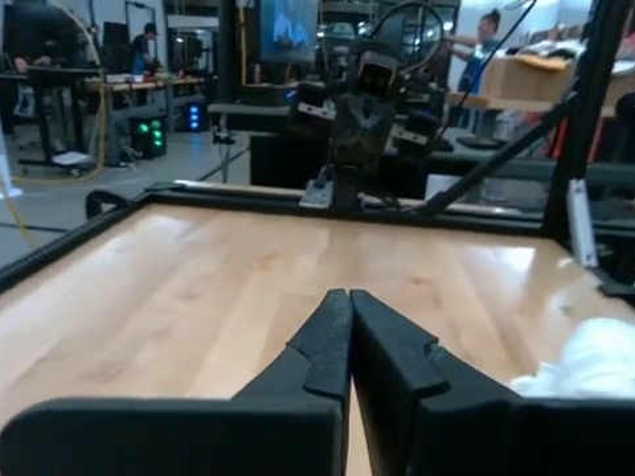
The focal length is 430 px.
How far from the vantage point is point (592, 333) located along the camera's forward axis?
1.073ft

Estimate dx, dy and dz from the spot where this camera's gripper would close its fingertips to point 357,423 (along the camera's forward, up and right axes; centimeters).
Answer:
(22.1, -12.4, 2.3)

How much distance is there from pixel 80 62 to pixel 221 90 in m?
3.855

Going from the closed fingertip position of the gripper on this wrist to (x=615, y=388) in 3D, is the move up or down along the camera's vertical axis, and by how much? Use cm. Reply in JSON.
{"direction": "down", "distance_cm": 7.4}

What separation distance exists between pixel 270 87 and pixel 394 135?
76.5 centimetres

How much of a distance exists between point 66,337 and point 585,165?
0.780 metres

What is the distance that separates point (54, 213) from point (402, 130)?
3.380 meters

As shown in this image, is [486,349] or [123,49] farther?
[123,49]

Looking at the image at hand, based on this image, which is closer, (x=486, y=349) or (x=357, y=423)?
(x=357, y=423)

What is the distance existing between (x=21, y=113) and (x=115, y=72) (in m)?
1.013

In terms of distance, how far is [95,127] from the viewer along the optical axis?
14.531 ft

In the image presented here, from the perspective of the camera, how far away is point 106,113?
14.228ft

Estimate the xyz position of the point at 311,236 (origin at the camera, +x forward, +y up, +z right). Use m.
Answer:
(0.705, 0.003, -0.010)

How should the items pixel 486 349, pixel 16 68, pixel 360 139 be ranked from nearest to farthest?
pixel 486 349 → pixel 360 139 → pixel 16 68

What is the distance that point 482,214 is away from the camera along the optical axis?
32.27 inches

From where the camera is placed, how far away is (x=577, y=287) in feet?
1.908

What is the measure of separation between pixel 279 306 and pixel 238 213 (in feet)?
1.144

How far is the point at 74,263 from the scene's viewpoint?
1.849 ft

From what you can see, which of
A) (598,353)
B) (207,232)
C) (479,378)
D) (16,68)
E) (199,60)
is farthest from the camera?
(199,60)

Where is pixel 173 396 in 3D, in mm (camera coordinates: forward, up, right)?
(346, -130, -118)

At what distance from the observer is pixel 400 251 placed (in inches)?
26.12

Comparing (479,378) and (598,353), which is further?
(598,353)

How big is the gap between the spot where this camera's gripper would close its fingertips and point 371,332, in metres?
0.026

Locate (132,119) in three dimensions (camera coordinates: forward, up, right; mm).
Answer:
(4541, 1266, -1977)

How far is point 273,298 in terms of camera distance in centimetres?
50.6

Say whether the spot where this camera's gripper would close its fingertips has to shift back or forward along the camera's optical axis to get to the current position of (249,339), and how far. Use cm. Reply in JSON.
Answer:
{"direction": "forward", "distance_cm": 31.6}

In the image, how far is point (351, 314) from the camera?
9.1 centimetres
